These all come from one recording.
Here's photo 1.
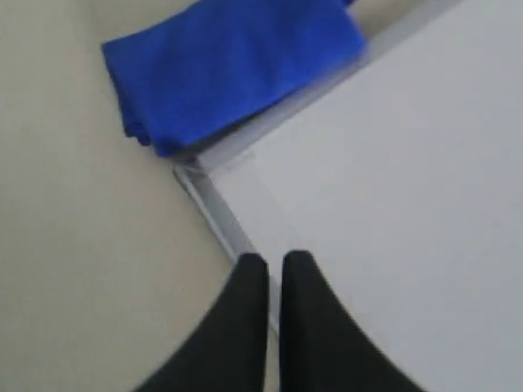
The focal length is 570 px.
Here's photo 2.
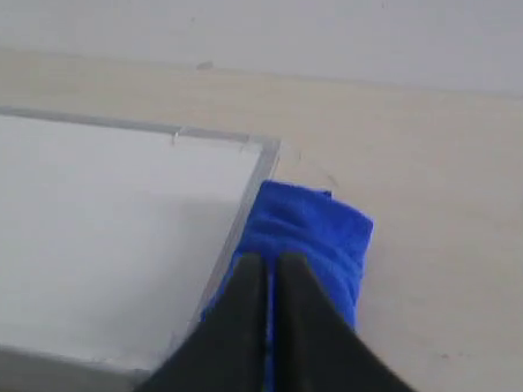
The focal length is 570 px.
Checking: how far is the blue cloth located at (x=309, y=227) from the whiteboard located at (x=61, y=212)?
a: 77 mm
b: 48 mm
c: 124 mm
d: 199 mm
d
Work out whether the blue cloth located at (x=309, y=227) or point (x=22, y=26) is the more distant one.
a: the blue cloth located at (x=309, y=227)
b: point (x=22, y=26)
b
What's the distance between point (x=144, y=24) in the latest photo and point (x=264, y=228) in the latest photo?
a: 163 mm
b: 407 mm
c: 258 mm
b
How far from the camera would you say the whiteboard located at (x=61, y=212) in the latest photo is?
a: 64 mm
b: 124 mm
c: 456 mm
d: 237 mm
c
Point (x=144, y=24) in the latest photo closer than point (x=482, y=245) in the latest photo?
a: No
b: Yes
a
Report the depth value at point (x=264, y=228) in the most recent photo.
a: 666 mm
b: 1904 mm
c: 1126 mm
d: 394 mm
d
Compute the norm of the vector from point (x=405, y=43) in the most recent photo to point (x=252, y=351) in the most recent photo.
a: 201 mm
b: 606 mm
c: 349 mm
b
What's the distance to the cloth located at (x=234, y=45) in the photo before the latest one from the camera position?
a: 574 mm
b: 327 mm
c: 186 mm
b
